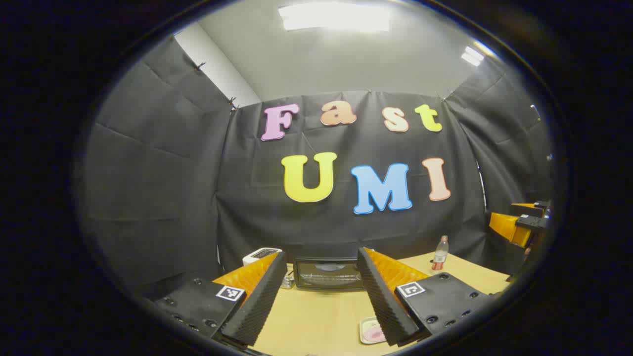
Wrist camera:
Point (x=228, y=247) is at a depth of 90.0 centimetres.
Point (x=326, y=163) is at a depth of 97.1 centimetres.
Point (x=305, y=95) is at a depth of 118.0 centimetres.
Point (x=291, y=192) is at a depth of 95.7 centimetres.
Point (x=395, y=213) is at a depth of 84.3 centimetres.
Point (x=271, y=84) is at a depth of 222.4 centimetres.
